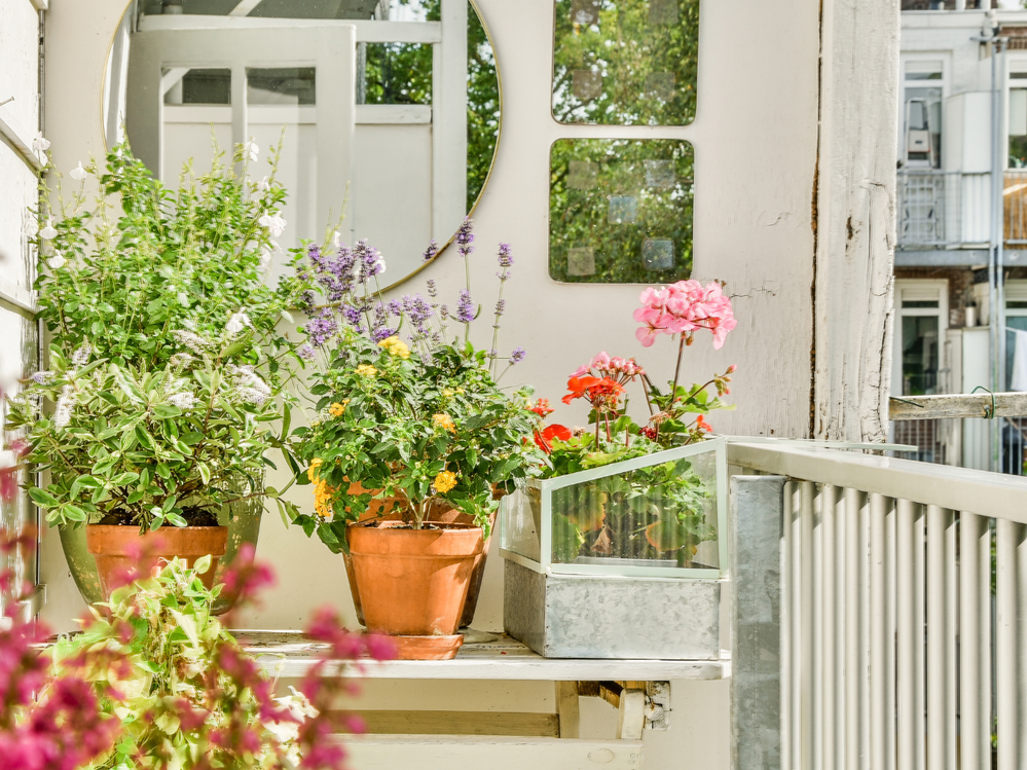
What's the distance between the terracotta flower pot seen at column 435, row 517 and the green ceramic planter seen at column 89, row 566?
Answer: about 55 centimetres
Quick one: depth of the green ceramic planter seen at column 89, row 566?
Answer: about 229 centimetres
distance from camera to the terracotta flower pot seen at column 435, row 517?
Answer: about 222 centimetres
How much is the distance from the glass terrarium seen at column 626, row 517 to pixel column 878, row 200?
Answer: about 81 centimetres
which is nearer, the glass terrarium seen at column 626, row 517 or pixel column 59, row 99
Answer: the glass terrarium seen at column 626, row 517
